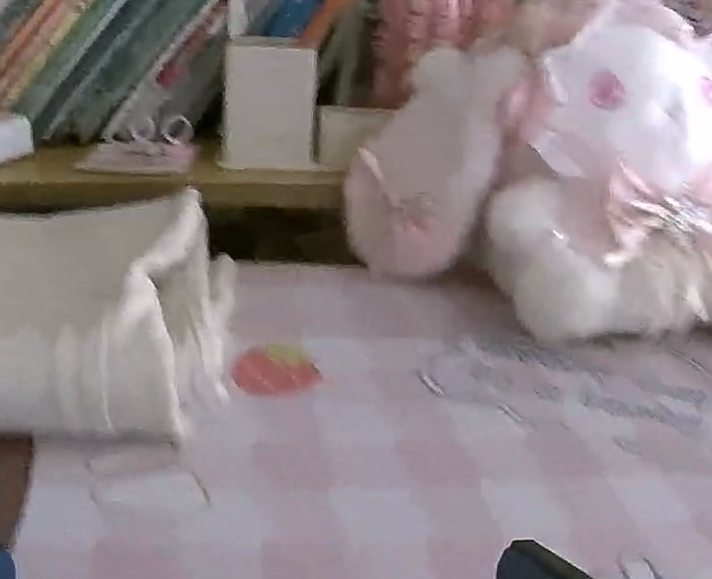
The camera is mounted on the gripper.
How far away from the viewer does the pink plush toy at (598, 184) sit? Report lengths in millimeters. 340 millimeters.
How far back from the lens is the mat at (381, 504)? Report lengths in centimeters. 24.7 centimeters.
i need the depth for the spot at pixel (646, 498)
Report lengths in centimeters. 26.1 centimeters.
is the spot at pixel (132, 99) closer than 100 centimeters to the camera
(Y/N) Y.
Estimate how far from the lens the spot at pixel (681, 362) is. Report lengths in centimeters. 35.6 centimeters.
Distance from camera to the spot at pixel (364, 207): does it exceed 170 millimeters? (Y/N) Y.
